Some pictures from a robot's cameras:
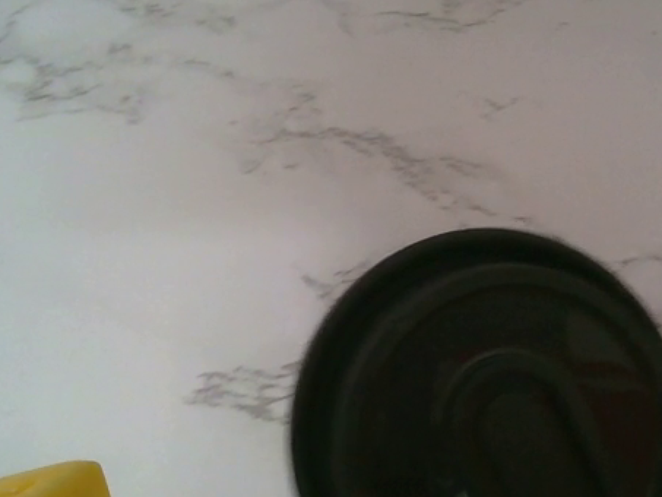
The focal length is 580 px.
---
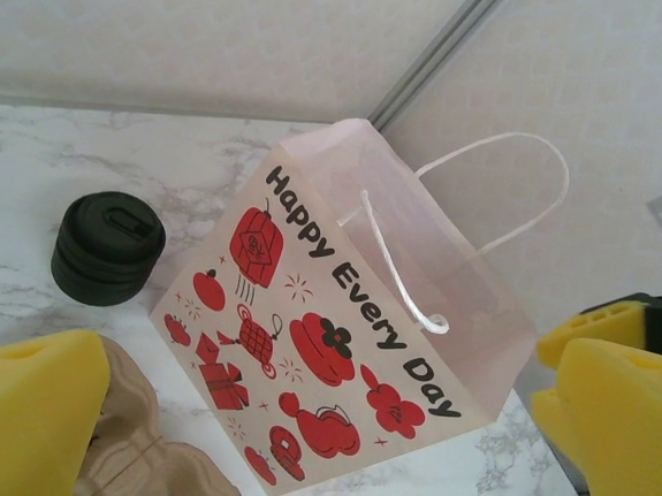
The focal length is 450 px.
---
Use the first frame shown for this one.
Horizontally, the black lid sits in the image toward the right.
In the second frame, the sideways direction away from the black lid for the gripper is right.
